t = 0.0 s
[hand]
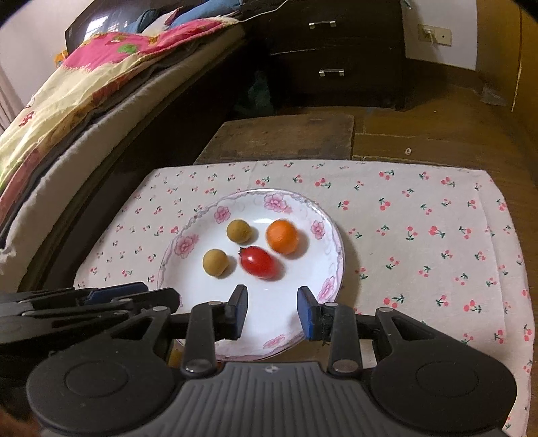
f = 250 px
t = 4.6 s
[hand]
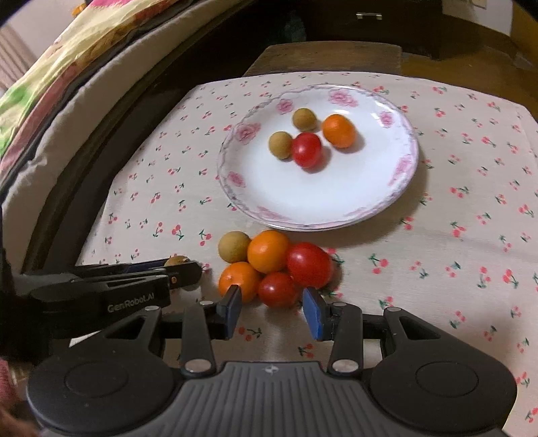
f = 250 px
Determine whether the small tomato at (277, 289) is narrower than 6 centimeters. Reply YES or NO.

YES

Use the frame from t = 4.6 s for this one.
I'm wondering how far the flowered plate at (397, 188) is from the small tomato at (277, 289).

about 11.8 centimeters

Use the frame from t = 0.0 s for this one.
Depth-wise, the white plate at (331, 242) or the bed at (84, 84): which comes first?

the white plate

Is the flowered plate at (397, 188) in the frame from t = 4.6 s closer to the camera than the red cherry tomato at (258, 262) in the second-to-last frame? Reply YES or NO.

YES

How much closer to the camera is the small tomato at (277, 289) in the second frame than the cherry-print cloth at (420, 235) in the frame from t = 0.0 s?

5.3 centimeters

